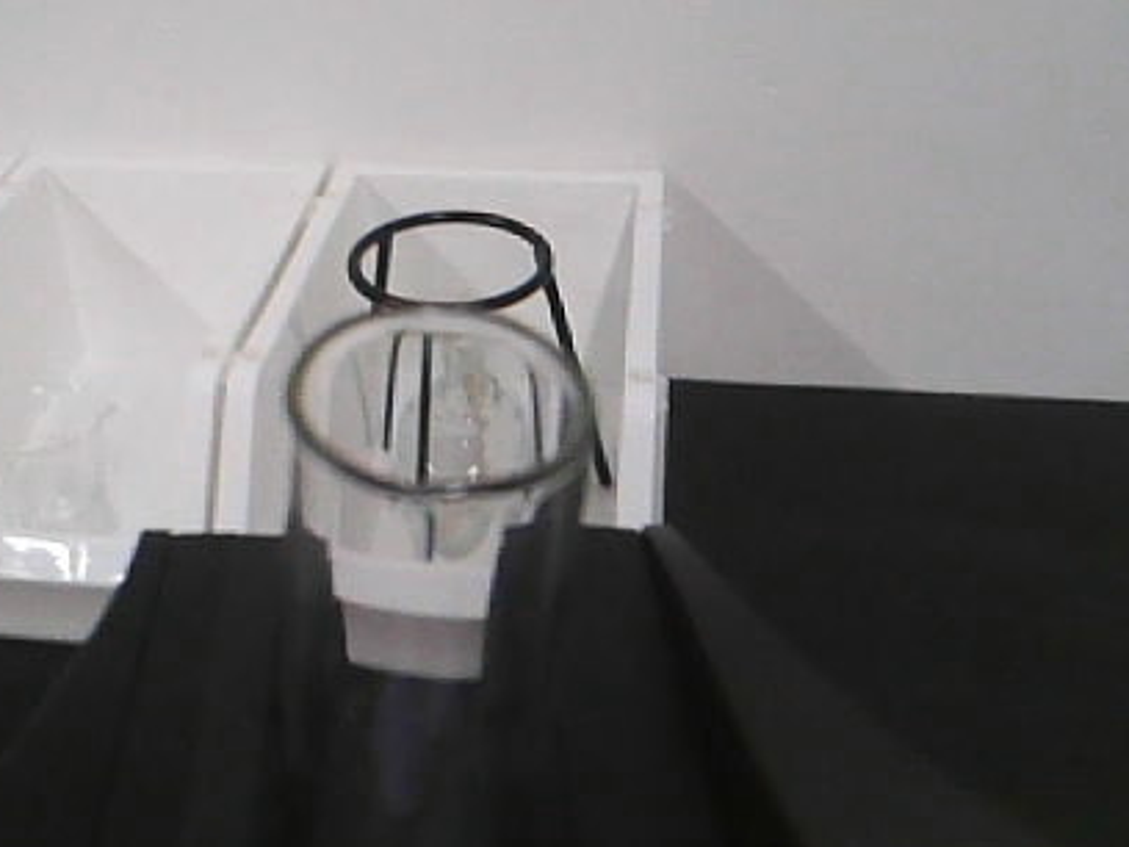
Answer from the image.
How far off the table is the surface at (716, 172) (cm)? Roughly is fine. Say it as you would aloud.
Eleven centimetres.
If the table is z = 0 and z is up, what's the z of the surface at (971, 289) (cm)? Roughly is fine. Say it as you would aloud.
Five centimetres.
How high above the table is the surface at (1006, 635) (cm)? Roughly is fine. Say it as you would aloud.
Zero centimetres.
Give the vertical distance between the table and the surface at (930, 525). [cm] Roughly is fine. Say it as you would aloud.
Zero centimetres.
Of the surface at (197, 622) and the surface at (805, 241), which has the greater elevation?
The surface at (197, 622).
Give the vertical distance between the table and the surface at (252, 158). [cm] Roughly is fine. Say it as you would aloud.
Eleven centimetres.
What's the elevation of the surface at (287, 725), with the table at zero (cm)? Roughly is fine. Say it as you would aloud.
Thirty-one centimetres.
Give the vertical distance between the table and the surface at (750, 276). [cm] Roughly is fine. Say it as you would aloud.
Six centimetres.
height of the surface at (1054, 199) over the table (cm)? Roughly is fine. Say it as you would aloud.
Ten centimetres.
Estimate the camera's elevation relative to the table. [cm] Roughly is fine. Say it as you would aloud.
Thirty-nine centimetres.
